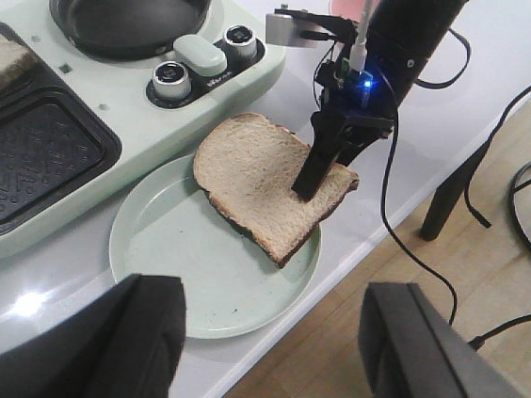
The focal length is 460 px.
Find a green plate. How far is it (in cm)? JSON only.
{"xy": [168, 232], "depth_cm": 42.3}
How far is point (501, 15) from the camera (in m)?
0.611
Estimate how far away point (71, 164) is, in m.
0.398
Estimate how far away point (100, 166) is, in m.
0.396
